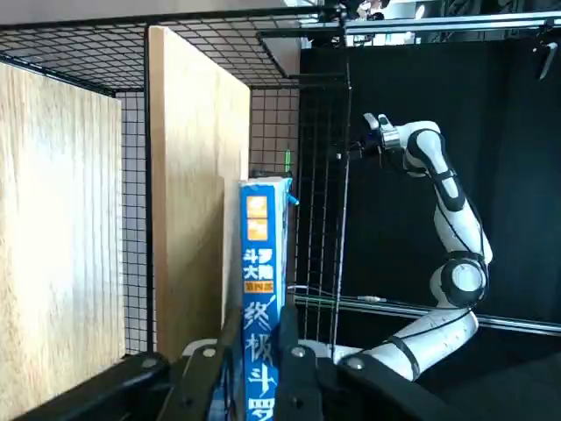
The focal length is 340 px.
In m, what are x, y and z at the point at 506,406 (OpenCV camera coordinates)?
(0.722, 0.615, 1.086)

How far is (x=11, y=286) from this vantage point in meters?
0.25

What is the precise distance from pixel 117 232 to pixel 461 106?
1301 mm

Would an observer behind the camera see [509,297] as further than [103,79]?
Yes

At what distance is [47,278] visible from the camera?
280 mm

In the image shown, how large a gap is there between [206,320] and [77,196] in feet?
0.56

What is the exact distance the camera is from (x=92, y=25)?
0.18 m

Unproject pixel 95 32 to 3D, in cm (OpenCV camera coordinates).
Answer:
(-10.6, -10.5, 19.2)

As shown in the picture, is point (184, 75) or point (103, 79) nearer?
point (184, 75)

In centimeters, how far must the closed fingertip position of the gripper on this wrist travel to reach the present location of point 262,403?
3.2

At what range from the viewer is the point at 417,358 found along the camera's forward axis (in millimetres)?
800

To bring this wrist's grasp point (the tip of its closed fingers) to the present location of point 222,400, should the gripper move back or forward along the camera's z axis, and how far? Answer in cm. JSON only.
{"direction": "back", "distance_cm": 5.0}

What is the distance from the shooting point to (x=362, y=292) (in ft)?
4.97

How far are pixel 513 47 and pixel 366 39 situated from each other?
19.92 inches

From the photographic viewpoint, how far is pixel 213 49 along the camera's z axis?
0.22 m

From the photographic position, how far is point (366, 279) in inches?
58.85

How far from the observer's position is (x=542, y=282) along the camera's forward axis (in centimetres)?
133.4

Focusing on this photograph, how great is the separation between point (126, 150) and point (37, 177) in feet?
0.36

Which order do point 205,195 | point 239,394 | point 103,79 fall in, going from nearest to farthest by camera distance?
1. point 239,394
2. point 205,195
3. point 103,79

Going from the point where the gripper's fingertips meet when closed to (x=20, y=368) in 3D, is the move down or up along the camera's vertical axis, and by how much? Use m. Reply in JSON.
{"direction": "down", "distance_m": 0.069}

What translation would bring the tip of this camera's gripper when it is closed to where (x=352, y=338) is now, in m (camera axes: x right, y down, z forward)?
(0.306, 0.465, 1.271)

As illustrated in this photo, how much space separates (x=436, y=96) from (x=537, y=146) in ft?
1.33

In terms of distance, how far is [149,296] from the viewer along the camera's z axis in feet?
0.65

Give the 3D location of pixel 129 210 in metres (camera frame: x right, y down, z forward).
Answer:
(-0.167, -0.006, 0.372)

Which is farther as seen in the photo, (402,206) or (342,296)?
(342,296)

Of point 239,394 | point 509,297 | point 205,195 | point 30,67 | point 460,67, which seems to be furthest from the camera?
point 509,297

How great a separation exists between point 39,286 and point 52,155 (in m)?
0.11
